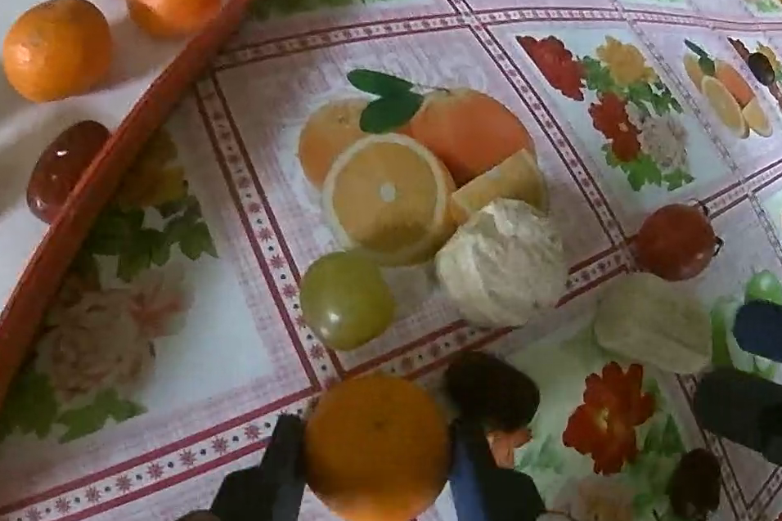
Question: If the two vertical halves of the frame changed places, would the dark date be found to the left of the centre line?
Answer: no

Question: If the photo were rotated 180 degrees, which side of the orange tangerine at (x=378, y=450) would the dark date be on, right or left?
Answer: right

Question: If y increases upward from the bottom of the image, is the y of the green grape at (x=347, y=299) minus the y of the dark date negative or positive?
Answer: negative

